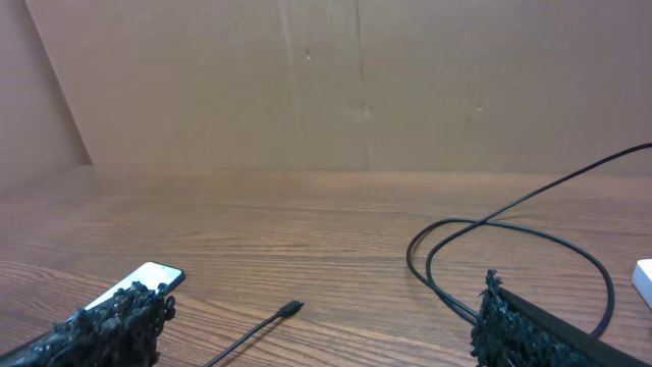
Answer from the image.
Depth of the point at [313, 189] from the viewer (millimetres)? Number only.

617

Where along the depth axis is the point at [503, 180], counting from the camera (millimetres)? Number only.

546

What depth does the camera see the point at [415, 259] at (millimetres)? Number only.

397

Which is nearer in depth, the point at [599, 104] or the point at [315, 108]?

point at [599, 104]

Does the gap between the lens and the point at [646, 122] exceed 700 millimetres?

no

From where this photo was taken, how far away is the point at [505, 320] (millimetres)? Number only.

82

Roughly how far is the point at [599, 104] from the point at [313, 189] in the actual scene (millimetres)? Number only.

468

